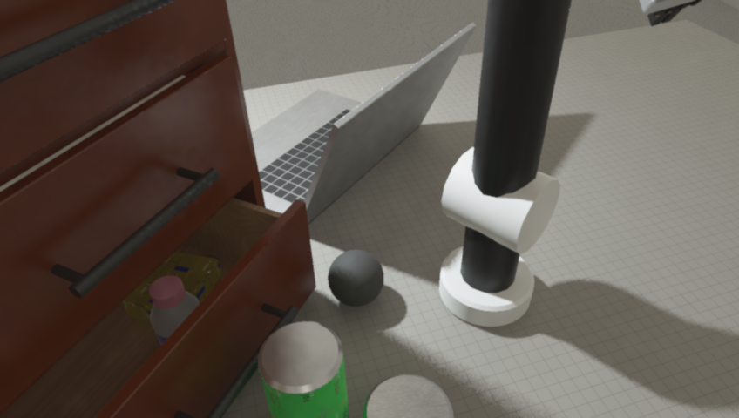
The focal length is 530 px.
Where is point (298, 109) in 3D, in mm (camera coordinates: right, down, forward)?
(-131, -184, 988)

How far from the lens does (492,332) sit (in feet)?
1.997

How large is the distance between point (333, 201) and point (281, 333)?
33.5cm

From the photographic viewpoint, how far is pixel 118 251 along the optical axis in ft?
1.251

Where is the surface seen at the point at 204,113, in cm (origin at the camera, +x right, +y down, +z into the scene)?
(-14.6, -8.4, 47.3)

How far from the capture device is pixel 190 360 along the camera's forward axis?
0.448m

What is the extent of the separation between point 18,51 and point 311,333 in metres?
0.307

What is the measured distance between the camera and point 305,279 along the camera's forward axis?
2.011 feet

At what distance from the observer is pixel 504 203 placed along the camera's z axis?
1.690 feet

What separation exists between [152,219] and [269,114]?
2.040 ft

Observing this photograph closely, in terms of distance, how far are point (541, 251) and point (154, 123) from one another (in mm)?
504

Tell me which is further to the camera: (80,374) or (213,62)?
(80,374)

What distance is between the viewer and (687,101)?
3.286 feet

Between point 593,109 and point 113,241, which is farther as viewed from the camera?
point 593,109

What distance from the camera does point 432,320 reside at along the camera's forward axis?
62.3cm

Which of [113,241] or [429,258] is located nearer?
[113,241]

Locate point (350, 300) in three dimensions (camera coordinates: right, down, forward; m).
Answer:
(-0.021, 0.103, 0.608)

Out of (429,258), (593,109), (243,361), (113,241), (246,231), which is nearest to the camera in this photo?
(113,241)

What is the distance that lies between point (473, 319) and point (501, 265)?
75 mm

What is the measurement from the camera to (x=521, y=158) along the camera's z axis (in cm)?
48.7

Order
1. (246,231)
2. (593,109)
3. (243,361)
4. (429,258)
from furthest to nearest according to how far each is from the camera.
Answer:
1. (593,109)
2. (429,258)
3. (246,231)
4. (243,361)

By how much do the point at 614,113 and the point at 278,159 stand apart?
2.005 ft

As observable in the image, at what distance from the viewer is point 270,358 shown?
459 mm
